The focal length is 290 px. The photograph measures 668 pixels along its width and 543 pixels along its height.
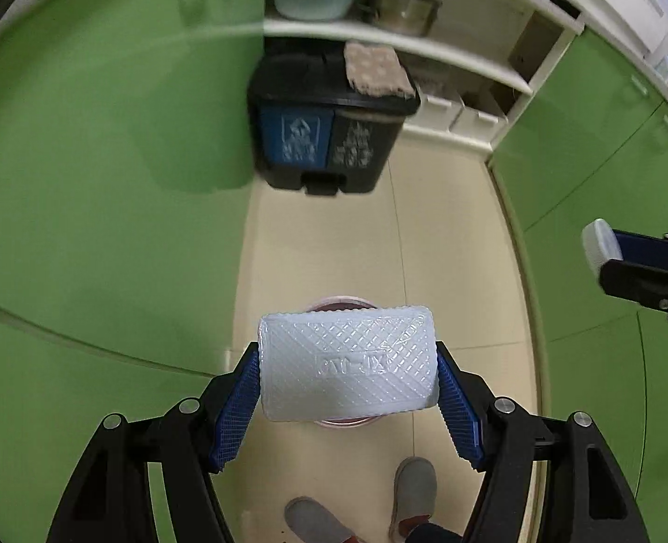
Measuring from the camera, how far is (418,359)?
10.1cm

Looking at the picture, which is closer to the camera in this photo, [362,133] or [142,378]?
[142,378]

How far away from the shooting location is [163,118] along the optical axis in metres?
0.232

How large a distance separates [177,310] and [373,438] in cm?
56.0

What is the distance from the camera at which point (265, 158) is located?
2.521 ft

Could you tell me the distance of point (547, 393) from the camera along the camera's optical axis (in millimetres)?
670

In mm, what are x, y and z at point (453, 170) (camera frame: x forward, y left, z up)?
(1018, -464, 401)

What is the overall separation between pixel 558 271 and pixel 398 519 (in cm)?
84.3

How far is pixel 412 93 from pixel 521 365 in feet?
2.789

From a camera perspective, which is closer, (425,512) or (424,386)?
(424,386)

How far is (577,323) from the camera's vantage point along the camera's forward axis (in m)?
0.587

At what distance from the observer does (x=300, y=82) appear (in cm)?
56.1

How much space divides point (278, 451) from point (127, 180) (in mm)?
652

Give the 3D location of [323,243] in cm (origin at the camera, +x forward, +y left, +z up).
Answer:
(82.3, 3.2, 8.0)

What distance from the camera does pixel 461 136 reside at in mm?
981

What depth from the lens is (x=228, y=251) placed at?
621mm

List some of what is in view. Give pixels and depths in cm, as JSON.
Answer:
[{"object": "white tray", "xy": [347, 361], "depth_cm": 10.1}]

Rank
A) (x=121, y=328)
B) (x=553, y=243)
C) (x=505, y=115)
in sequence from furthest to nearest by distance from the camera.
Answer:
(x=505, y=115) → (x=553, y=243) → (x=121, y=328)
